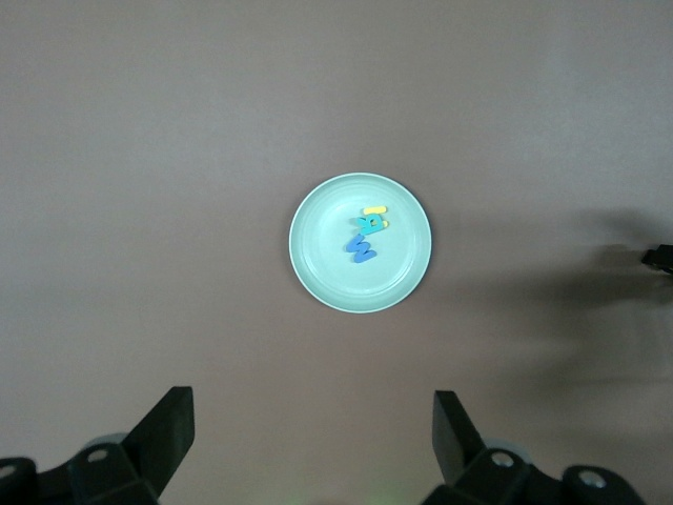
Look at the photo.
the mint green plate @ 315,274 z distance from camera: 59.9 cm
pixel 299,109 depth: 56.8 cm
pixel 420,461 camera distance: 66.0 cm
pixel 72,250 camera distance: 62.5 cm
